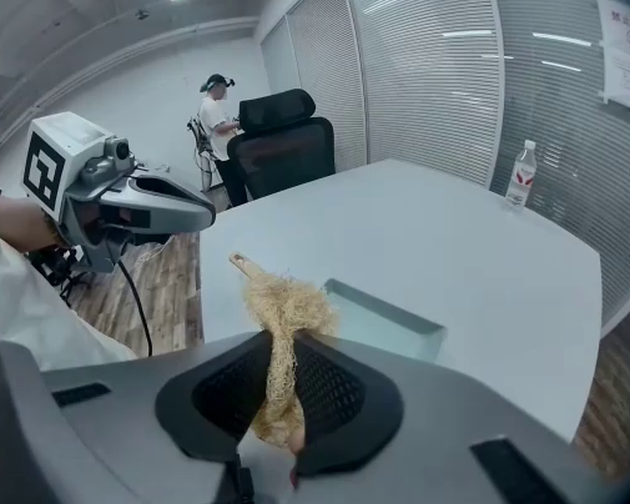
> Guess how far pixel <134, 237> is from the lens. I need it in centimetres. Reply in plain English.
Pixel <134, 237> lies at roughly 14.5 cm from the camera.
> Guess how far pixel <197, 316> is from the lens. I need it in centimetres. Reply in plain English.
Pixel <197, 316> lies at roughly 107.9 cm from the camera.
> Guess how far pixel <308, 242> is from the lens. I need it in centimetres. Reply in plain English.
Pixel <308, 242> lies at roughly 43.6 cm from the camera.
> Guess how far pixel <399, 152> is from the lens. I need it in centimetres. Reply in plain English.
Pixel <399, 152> lies at roughly 126.2 cm from the camera.
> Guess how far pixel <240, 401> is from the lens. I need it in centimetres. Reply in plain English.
Pixel <240, 401> lies at roughly 6.9 cm from the camera.
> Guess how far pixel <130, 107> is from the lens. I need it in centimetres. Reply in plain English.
Pixel <130, 107> lies at roughly 162.8 cm from the camera.
